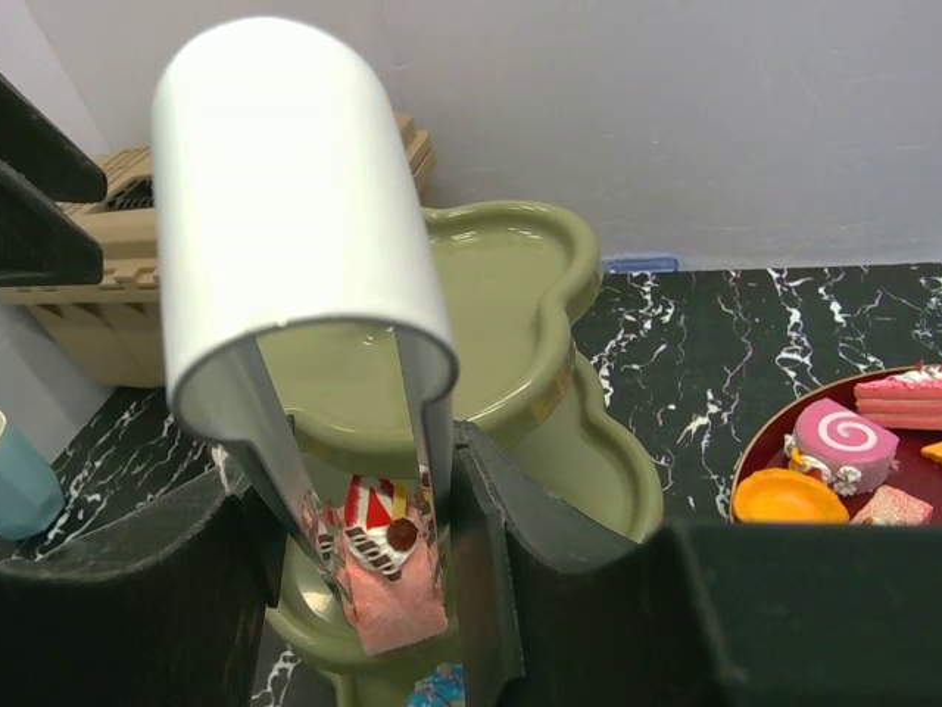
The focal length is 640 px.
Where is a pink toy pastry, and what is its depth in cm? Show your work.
Location: (928, 398)
Opposite edges: (923, 366), (923, 429)
Size in pixels = 429 - 366 = 63 px
Actual size ~ 4.3 cm
Depth = focal length * actual size / size in pixels = 640 * 4.3 / 63 = 43.7 cm
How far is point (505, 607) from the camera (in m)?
0.065
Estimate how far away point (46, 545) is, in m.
0.604
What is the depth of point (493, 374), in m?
0.250
